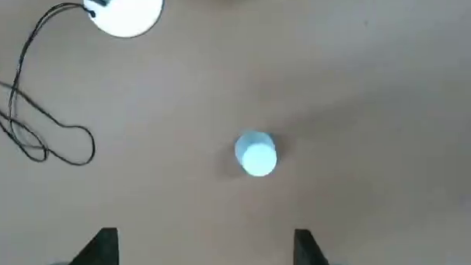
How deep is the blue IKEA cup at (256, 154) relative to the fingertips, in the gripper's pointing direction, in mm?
342 millimeters
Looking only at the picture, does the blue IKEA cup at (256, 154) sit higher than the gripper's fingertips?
yes
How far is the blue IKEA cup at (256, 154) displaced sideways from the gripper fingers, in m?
right: 0.057 meters
